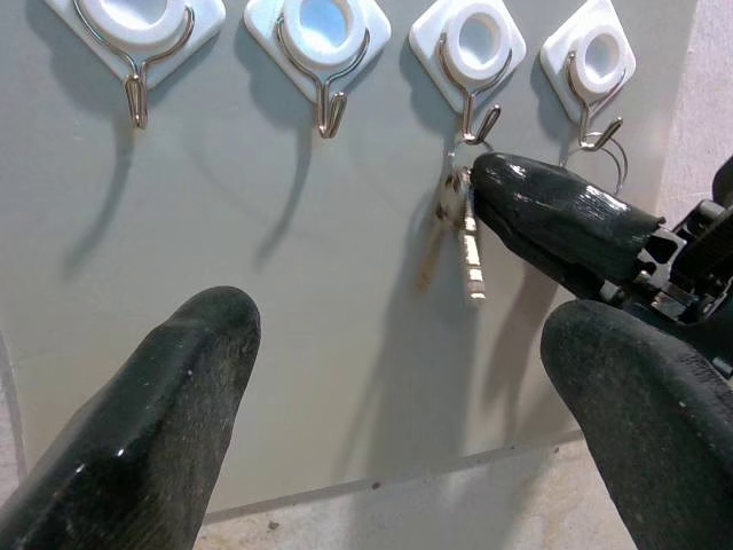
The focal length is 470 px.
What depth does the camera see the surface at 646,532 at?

approx. 70 mm

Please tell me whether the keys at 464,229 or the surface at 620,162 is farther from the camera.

the surface at 620,162

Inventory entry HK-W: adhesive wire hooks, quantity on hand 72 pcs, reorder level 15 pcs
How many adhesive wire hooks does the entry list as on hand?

72 pcs

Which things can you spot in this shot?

I can see white diamond-shaped mounts with metal wire hooks, hanging keys, a metal ring, black gripper fingers and a pale panel.

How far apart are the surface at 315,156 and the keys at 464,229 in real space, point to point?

approx. 64 mm

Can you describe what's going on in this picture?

Black robotic gripper fingers are near a pale panel with a row of white hooks, and one finger is touching or almost touching a key that hangs from one of them.

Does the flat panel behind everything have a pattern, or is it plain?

It is plain and pale grey, with only shadows and reflections across it.

